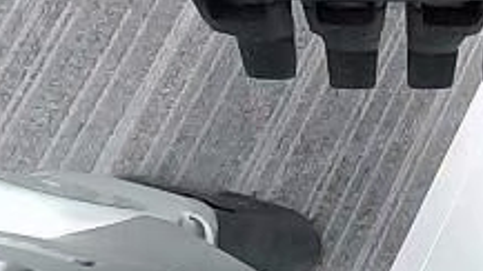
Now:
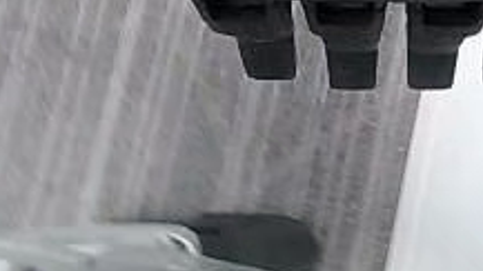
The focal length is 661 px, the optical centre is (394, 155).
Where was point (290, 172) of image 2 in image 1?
[314, 172]
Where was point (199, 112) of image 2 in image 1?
[242, 91]
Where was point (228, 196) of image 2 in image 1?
[248, 180]
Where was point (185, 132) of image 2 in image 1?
[224, 107]
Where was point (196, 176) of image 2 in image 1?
[223, 153]
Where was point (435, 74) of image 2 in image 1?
on the gripper
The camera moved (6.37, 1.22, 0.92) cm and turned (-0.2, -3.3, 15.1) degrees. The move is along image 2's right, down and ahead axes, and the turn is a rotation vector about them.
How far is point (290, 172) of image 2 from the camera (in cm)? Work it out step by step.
Match in image 1: (314, 172)
Lens distortion: small
With the camera's turn undone = (314, 172) rotated by (0.2, 3.3, -15.1) degrees = (359, 185)
Disparity in x = 359 - 290 = 69 px
Pixels from centre = 359 - 394 = -35 px
Depth = (focal length * move right - pixels from centre * move ahead) / disparity = (661 * 6.37 - (-35) * 0.92) / 69 = (4210.57 - (-32.2)) / 69 = 4242.77 / 69 = 61.5 cm
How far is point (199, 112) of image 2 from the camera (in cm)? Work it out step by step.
Match in image 1: (242, 91)
Lens distortion: small
With the camera's turn undone = (242, 91) rotated by (0.2, 3.3, -15.1) degrees = (270, 126)
Disparity in x = 270 - 199 = 71 px
Pixels from centre = 270 - 394 = -124 px
Depth = (focal length * move right - pixels from centre * move ahead) / disparity = (661 * 6.37 - (-124) * 0.92) / 71 = (4210.57 - (-114.08)) / 71 = 4324.65 / 71 = 60.9 cm
